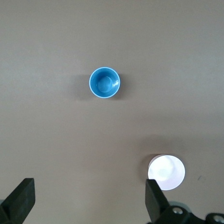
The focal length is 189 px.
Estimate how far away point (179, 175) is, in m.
0.631
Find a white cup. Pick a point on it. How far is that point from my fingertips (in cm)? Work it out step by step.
Where the fingertips would meet: pixel (90, 190), depth ≈ 16.4 cm
White cup: pixel (166, 172), depth ≈ 64.4 cm
Forward = object depth - fingertip depth = 64.4 - 16.4 = 48.0 cm
Right of the fingertips ≈ 23.3 cm
Down from the fingertips ≈ 12.2 cm
Distance = sqrt(forward^2 + right^2 + down^2) = sqrt(48.0^2 + 23.3^2 + 12.2^2) = 54.7 cm
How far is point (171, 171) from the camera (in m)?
0.643
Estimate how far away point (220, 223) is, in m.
0.092
